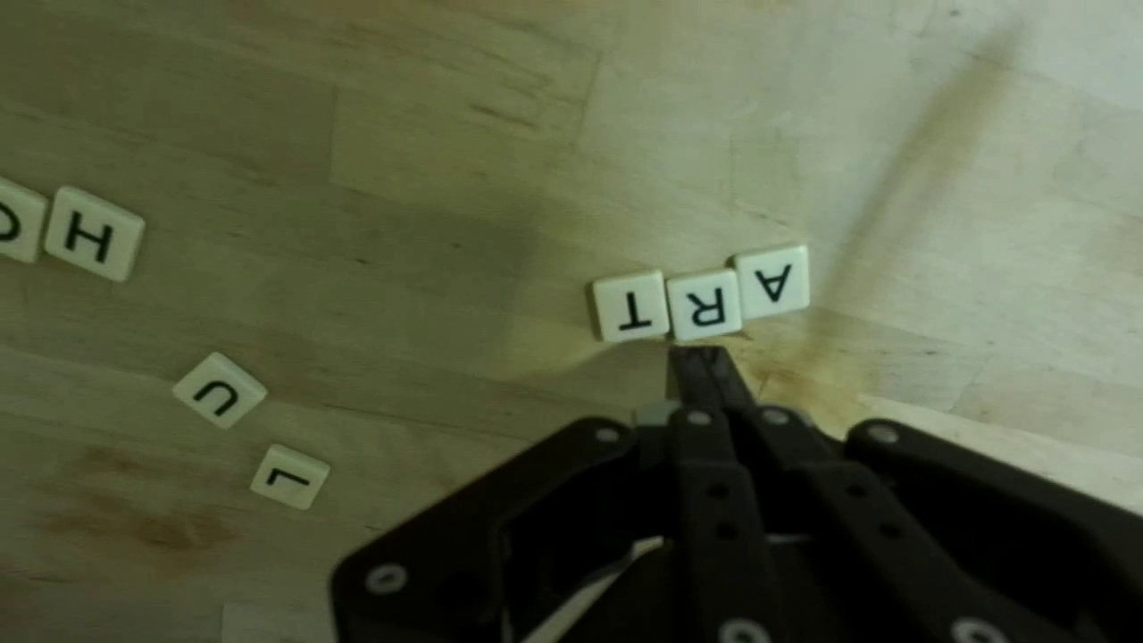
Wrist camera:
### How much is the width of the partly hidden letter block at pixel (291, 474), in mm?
18mm.

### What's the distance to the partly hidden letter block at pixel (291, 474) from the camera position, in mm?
200mm.

